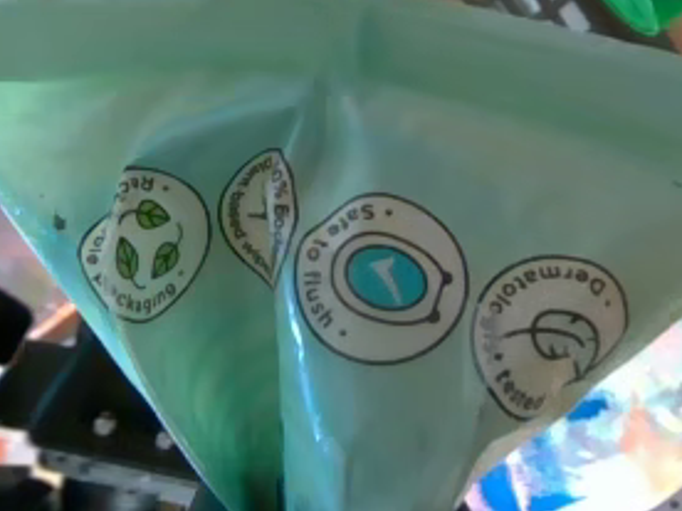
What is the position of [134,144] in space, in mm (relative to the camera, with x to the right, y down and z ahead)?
(-20, -11, 76)

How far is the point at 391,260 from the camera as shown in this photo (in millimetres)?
72

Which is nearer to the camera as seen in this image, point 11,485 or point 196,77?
point 196,77

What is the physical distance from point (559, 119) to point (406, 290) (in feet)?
0.068

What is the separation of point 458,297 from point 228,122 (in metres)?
0.027

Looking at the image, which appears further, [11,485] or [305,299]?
[11,485]

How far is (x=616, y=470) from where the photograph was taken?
117.9cm

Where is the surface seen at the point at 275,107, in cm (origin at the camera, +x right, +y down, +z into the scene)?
(-0.6, -1.4, 7.4)

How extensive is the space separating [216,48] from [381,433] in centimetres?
3.9

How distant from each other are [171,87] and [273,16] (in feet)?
0.039

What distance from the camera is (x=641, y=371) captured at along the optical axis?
1.132 meters

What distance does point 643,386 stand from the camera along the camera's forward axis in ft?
3.732

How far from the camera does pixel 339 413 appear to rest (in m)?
0.071

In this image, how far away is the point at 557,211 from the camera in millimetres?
72

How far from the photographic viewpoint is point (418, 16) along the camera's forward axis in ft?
0.242

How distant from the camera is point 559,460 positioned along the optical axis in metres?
1.185

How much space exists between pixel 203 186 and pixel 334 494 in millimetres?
30

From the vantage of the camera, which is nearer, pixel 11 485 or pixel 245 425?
pixel 245 425

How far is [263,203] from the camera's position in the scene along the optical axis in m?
0.074

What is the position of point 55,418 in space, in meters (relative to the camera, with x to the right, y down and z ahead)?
(-0.094, 0.053, 0.261)
